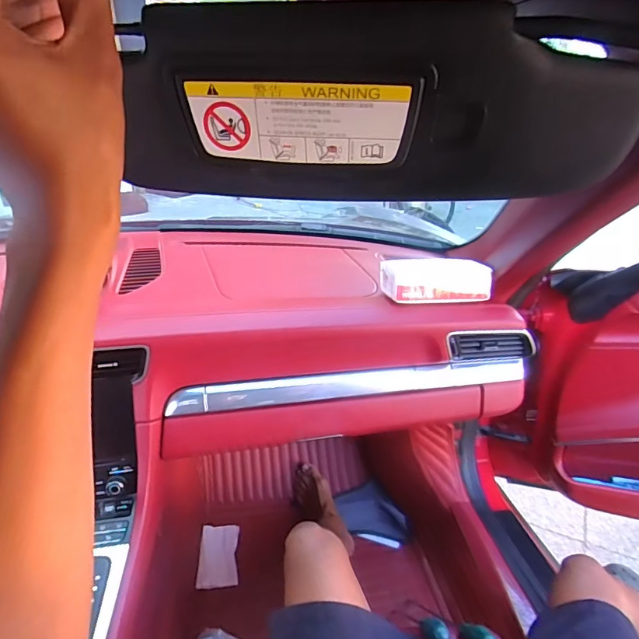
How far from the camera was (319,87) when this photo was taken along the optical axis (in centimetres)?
28.4

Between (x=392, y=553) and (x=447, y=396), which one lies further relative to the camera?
(x=392, y=553)

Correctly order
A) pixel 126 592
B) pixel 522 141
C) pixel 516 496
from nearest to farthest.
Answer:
pixel 522 141, pixel 126 592, pixel 516 496

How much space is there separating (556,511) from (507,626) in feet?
2.426

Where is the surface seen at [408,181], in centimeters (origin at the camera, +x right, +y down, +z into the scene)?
(6.0, -9.3, 31.3)

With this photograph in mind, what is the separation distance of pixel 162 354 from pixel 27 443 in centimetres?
46.5

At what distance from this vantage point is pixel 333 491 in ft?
3.931

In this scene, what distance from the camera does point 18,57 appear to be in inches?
7.10

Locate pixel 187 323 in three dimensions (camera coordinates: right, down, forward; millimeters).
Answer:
(-201, 7, 709)

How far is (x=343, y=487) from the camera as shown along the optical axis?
1197mm

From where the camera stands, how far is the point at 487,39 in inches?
9.98

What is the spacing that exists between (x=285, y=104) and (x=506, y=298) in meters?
0.545

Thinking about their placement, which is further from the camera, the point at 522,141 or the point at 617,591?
the point at 617,591

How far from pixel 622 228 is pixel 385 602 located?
0.915 meters

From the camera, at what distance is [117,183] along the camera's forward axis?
219mm

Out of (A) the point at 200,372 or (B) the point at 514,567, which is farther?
(B) the point at 514,567

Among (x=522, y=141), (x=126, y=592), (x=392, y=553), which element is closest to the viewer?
(x=522, y=141)

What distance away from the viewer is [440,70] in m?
0.269

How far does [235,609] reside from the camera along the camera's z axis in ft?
2.973

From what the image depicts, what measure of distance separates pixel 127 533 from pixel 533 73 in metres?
0.674

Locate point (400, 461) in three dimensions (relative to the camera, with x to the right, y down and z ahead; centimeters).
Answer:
(18.1, 31.6, 103.7)

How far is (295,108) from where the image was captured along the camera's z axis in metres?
0.293

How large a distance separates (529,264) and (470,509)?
0.549m
